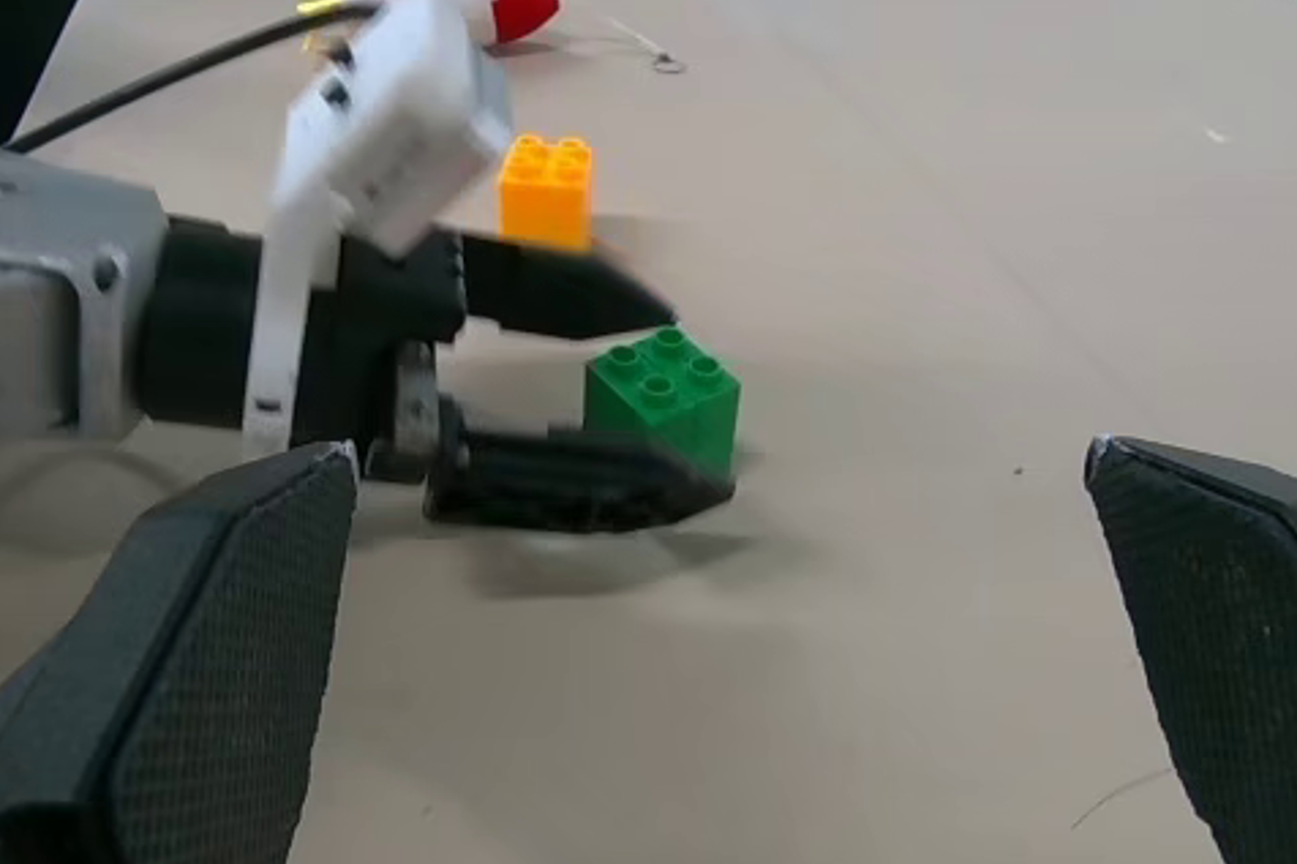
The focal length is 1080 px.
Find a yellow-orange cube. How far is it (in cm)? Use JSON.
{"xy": [546, 186], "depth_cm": 36.2}
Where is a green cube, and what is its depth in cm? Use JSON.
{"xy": [668, 393], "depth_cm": 27.1}
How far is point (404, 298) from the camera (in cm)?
23.6
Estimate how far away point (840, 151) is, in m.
0.479
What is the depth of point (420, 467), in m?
0.243
